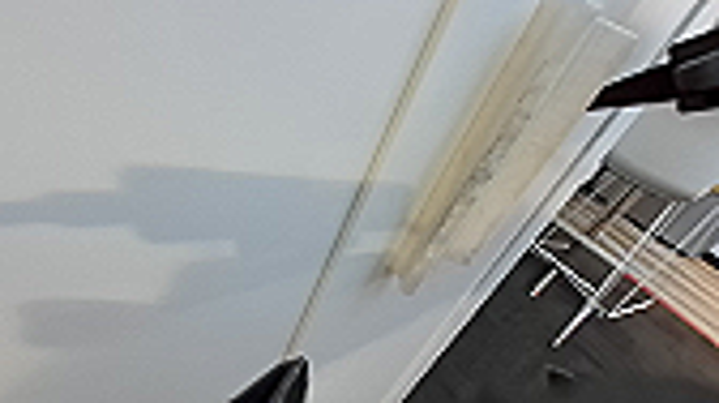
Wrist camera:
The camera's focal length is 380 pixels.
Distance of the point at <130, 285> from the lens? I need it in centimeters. 15.8cm or so.
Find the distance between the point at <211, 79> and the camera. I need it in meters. About 0.121m from the camera.
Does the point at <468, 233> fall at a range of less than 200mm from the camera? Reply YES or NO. NO.
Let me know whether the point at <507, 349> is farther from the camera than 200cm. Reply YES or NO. NO.
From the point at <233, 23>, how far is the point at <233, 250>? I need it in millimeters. Roughly 105mm in a straight line.
